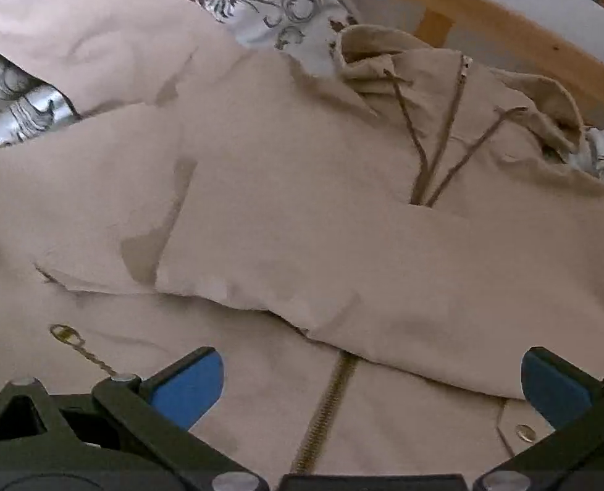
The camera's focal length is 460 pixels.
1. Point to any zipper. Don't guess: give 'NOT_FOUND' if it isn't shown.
<327, 407>
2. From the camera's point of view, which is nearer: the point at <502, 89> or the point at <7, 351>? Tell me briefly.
Closer: the point at <7, 351>
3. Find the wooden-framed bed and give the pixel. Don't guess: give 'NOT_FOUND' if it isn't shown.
<491, 5>
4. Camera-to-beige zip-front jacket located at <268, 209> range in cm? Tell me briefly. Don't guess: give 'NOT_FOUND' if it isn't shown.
Roughly 35.2 cm.
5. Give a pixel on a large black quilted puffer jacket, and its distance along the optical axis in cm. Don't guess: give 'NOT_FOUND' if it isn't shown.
NOT_FOUND
